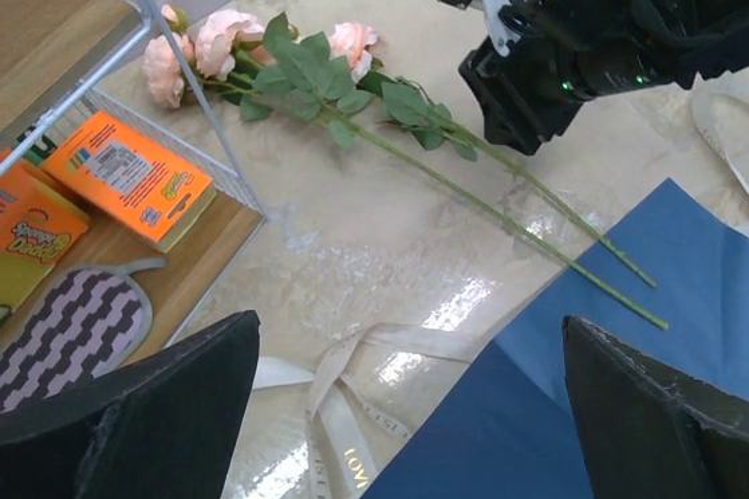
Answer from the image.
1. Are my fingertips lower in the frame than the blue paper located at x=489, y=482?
no
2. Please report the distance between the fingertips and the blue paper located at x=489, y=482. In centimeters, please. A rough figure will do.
roughly 18 cm
